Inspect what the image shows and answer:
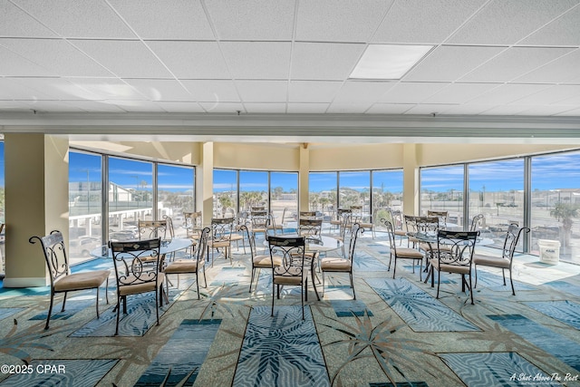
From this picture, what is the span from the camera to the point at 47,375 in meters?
2.20

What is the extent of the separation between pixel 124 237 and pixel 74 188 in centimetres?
236

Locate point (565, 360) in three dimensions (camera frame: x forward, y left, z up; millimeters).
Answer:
(2387, -2648, -1605)

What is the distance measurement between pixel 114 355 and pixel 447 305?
4.08 metres

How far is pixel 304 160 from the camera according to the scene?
392 inches

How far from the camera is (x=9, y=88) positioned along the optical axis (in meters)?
3.26

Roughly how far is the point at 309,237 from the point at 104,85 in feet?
11.9

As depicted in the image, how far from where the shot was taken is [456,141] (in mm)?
5109

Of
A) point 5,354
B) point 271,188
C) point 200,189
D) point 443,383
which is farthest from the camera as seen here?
point 271,188

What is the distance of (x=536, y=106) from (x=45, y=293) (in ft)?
27.6

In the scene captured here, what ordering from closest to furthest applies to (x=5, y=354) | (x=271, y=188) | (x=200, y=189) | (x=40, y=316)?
(x=5, y=354)
(x=40, y=316)
(x=200, y=189)
(x=271, y=188)

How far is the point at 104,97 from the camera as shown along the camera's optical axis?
11.9 feet

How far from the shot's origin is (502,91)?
339cm

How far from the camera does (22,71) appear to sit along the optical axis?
2791mm

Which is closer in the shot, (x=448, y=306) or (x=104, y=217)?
(x=448, y=306)

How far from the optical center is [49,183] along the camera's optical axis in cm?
429

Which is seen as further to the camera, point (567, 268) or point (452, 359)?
point (567, 268)

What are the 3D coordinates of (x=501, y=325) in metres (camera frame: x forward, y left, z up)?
(2.98, -2.54, -1.59)

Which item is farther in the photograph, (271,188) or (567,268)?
(271,188)

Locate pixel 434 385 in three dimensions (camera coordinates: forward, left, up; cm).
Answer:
(208, -121, -161)

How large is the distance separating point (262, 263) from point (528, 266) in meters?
5.72

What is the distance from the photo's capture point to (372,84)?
3.24 metres

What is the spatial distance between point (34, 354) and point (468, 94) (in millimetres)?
6025
